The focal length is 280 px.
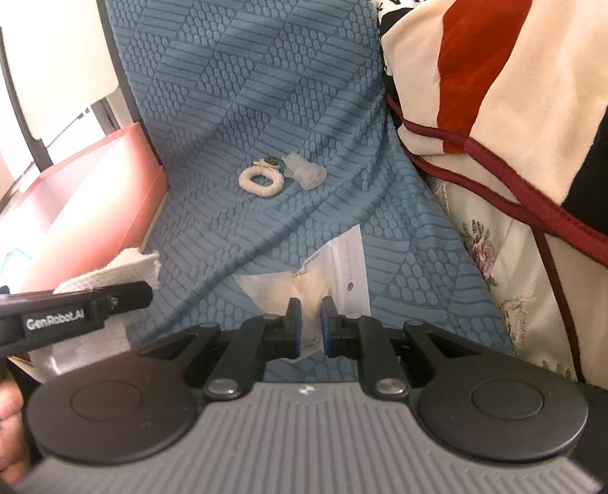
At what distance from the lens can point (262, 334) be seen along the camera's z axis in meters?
0.088

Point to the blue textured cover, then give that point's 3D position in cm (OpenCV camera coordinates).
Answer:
[265,94], at (-5.2, -19.9, 33.2)

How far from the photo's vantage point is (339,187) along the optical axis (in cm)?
32.1

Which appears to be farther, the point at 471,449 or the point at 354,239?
the point at 354,239

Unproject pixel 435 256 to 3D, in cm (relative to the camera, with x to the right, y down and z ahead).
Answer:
(11.6, 0.9, 23.4)

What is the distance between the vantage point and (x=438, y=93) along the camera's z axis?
210 mm

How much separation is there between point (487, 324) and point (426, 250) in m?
0.089

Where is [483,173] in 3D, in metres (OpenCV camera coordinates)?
(0.144, -0.058, 0.189)

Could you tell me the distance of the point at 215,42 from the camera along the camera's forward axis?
27.8 cm

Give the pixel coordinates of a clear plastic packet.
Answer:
[330, 267]

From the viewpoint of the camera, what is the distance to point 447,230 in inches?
9.72

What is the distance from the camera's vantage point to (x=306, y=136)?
0.365 m

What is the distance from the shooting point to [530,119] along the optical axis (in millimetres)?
106

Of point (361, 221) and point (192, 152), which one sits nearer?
point (361, 221)

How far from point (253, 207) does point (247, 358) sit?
286mm

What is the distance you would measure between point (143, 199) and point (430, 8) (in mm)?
418

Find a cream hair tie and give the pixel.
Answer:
[261, 182]

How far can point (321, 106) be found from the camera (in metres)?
0.347

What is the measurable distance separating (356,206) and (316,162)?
0.099 meters

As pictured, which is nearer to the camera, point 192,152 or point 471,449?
point 471,449
